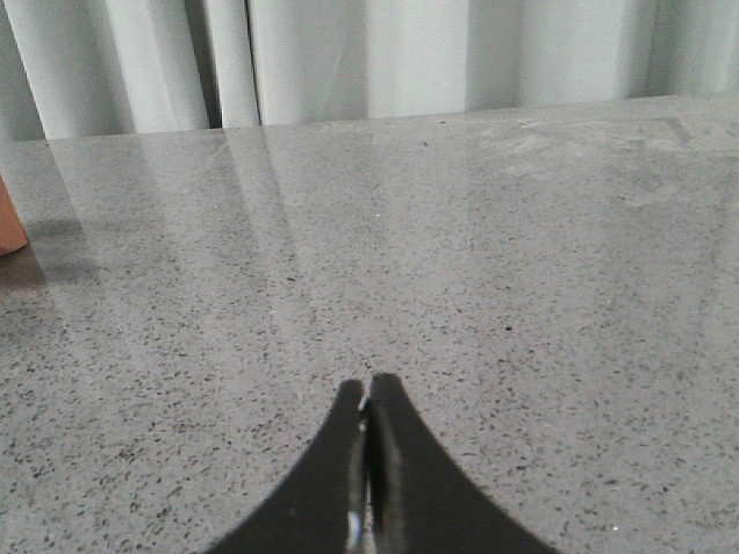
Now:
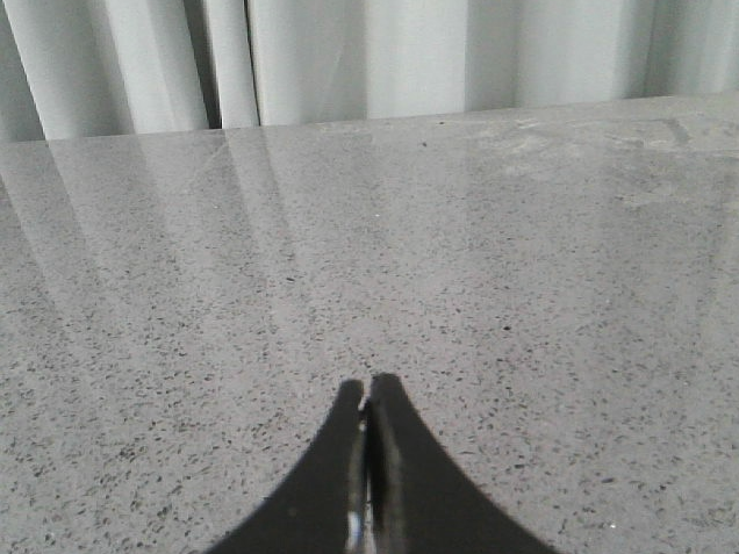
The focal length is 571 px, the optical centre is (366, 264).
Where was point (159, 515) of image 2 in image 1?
[159, 516]
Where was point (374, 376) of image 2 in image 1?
[375, 377]
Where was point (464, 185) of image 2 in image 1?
[465, 184]
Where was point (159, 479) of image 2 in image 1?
[159, 480]
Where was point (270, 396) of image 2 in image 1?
[270, 397]
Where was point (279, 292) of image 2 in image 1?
[279, 292]
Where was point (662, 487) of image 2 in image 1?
[665, 489]
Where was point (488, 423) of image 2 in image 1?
[489, 424]
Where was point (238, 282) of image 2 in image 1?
[239, 282]
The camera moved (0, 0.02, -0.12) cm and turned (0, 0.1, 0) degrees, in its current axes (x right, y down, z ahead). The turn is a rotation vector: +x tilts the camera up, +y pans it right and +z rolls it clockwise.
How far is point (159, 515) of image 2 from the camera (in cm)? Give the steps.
In image 1: (159, 516)
Lens distortion: small
With the camera's turn undone = (159, 516) rotated by (0, -0.1, 0) degrees = (158, 516)
Shift in x = 158 - 159 = -1 px, too small to triangulate
Depth ≈ 19.2 cm
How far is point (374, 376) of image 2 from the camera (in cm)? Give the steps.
In image 1: (375, 377)
Lens distortion: small
With the camera's turn undone = (375, 377) rotated by (0, -0.1, 0) degrees = (374, 377)
Shift in y = 377 - 376 = 1 px, too small to triangulate
Depth ≈ 24.5 cm
